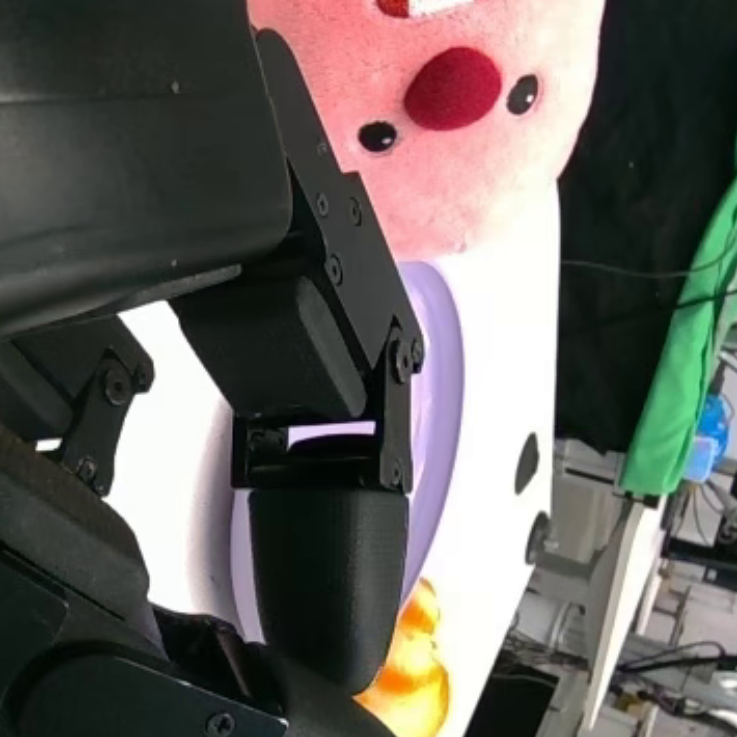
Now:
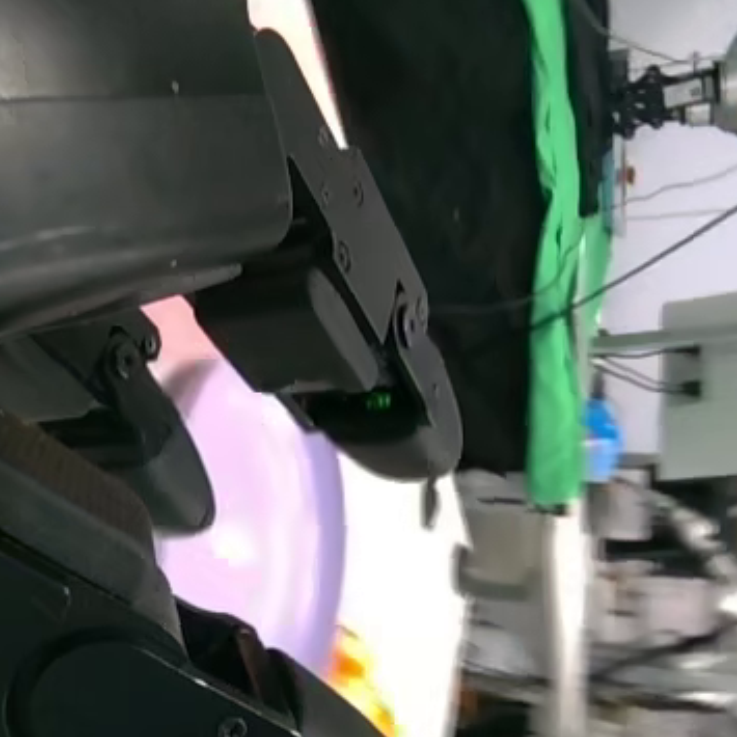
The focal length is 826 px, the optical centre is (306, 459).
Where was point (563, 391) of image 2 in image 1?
[691, 379]
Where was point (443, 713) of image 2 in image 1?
[484, 678]
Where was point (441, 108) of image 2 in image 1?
[649, 42]
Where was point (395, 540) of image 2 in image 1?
[486, 500]
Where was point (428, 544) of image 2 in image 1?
[514, 509]
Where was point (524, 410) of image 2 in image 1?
[643, 390]
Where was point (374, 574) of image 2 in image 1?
[460, 527]
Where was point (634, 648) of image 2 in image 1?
[667, 649]
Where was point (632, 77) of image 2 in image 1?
out of view
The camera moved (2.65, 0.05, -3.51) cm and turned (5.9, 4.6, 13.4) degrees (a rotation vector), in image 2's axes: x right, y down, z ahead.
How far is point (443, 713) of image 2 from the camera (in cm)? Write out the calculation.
Match in image 1: (484, 678)
Lens distortion: small
Corrected for the turn = (484, 678) rotated by (-5.9, -4.6, -13.4) degrees = (477, 726)
Shift in x = 477 − 443 = 34 px
Pixels from centre = 477 − 306 = 171 px
Depth = (focal length × move right − pixels from centre × move ahead) ÷ shift = (826 × 2.65 − 171 × (-3.51)) ÷ 34 = (2188.9 − (-600.21)) ÷ 34 = 2789.11 ÷ 34 = 82.0 cm
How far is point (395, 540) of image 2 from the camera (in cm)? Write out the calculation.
Match in image 1: (486, 500)
Lens distortion: small
Corrected for the turn = (486, 500) rotated by (-5.9, -4.6, -13.4) degrees = (434, 549)
Shift in x = 434 − 395 = 39 px
Pixels from centre = 434 − 306 = 128 px
Depth = (focal length × move right − pixels from centre × move ahead) ÷ shift = (826 × 2.65 − 128 × (-3.51)) ÷ 39 = (2188.9 − (-449.28)) ÷ 39 = 2638.18 ÷ 39 = 67.6 cm
